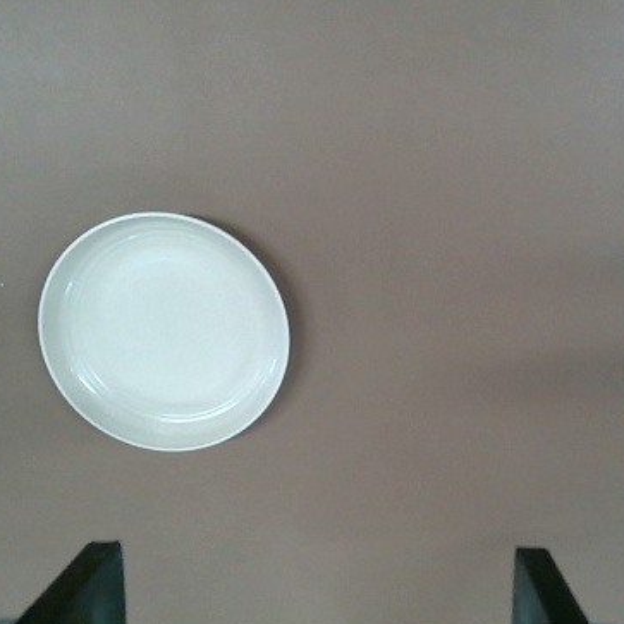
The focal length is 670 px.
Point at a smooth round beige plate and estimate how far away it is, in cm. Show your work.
Location: (164, 332)
Edges: (38, 331), (289, 331)
Apparent size = 289 - 38 = 251 px
Real size ≈ 20.0 cm
Distance from the camera = focal length · real size / apparent size = 670 · 20.0 / 251 = 53.4 cm
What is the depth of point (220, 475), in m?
0.590
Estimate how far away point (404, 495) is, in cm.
59.6
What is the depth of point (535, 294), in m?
0.545
